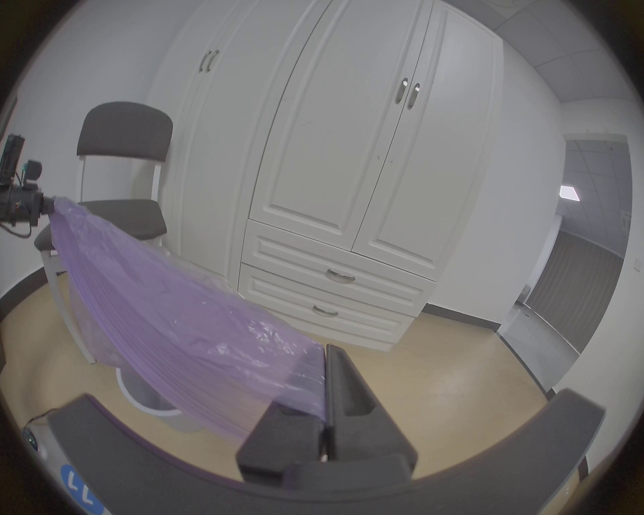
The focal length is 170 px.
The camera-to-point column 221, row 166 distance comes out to 21.6 inches.
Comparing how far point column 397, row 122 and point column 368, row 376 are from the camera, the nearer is point column 397, row 122.
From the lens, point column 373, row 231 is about 23.5 inches away.
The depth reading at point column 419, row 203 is 21.5 inches.
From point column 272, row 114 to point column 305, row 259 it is 20.8 inches.
